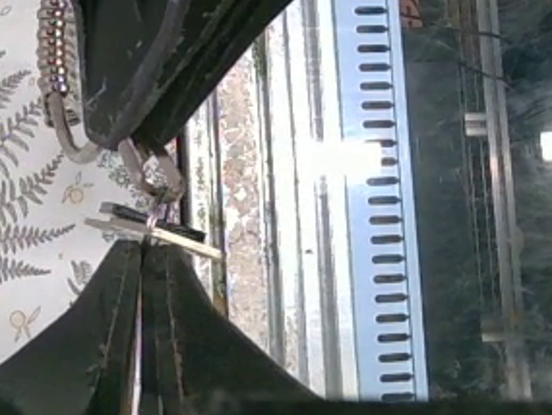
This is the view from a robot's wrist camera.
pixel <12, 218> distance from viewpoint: 15.4in
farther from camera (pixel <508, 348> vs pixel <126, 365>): pixel <508, 348>
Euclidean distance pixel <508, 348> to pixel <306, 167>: 6.1in
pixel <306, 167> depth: 17.1in
